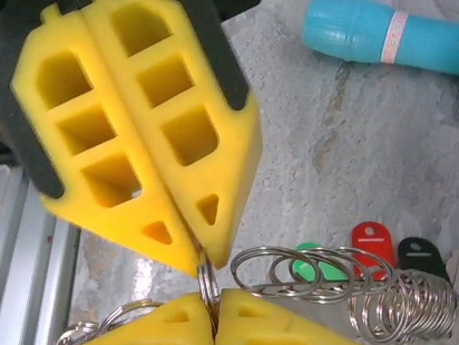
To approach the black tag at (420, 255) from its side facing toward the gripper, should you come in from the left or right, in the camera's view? left
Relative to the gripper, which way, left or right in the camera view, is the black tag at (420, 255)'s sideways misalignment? right
